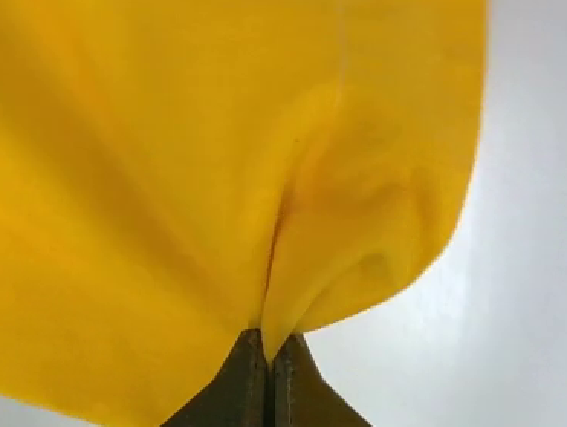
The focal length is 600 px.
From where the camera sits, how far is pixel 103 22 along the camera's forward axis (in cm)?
21.6

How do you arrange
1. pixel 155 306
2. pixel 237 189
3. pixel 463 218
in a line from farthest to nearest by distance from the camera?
pixel 463 218 → pixel 155 306 → pixel 237 189

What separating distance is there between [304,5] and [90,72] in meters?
0.081

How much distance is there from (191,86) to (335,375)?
150 mm

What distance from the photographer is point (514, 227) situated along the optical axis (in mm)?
270

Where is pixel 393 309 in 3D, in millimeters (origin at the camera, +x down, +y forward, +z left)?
(45, 277, -51)

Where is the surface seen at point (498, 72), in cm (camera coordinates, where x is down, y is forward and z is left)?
(-5.8, 25.4, -8.9)

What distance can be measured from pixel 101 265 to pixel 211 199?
5.5cm

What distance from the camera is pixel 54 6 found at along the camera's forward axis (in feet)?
0.708

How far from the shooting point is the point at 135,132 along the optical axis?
0.220 m

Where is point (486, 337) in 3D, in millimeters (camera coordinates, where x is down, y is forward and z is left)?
(60, 286, -98)

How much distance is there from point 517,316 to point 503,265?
2.8 cm

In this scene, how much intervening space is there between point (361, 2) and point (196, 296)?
123mm

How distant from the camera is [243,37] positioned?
21.4 centimetres

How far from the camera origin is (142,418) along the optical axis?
0.799ft

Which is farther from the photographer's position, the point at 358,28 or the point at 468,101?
the point at 468,101

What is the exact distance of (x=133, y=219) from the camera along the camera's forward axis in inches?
8.87

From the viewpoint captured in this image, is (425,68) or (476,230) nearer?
(425,68)

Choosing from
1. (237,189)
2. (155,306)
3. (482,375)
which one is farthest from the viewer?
(482,375)

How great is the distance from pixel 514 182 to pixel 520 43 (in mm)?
57

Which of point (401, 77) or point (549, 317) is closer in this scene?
point (401, 77)

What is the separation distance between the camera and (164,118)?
0.713ft

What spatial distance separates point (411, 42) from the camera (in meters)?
0.232
